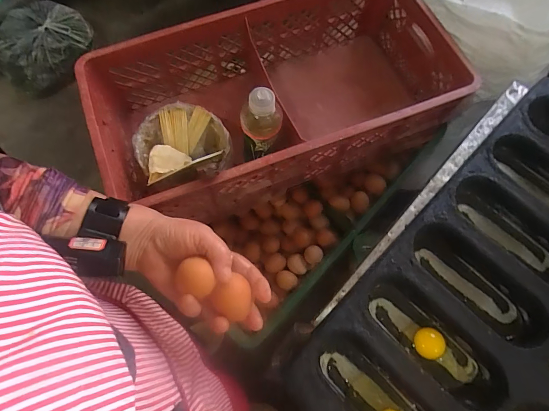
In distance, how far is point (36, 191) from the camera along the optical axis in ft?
1.044

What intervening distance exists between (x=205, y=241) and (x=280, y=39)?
1.941 ft

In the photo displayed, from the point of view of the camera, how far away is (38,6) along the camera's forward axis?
1.289 metres

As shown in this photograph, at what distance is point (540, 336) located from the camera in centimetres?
45.3

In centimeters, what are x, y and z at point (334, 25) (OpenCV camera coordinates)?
(13.5, -41.5, 79.0)

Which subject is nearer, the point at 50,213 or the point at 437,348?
the point at 50,213

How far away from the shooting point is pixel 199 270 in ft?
1.114

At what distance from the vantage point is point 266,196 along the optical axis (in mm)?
713

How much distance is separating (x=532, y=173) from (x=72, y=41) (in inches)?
59.57

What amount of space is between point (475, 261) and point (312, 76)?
520 millimetres

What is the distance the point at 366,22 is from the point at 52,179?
29.98 inches

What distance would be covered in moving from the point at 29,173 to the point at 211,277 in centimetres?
20.0

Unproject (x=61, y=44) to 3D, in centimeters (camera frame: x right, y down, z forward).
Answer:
(-80.5, -61.0, 126.5)

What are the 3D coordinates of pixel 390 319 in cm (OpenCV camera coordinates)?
(15.0, 14.8, 48.0)

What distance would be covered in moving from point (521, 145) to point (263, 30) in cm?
51.8

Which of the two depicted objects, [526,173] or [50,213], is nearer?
[50,213]

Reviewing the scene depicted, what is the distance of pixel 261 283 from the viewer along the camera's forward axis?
36.3 cm

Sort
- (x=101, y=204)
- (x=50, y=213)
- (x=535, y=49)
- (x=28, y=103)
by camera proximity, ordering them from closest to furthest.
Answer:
(x=50, y=213) → (x=101, y=204) → (x=535, y=49) → (x=28, y=103)

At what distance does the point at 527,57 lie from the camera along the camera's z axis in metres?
0.651

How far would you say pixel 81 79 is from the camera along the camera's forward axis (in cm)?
59.2

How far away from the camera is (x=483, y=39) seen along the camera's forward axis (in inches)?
25.84

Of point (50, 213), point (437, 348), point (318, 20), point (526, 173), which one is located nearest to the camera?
point (50, 213)
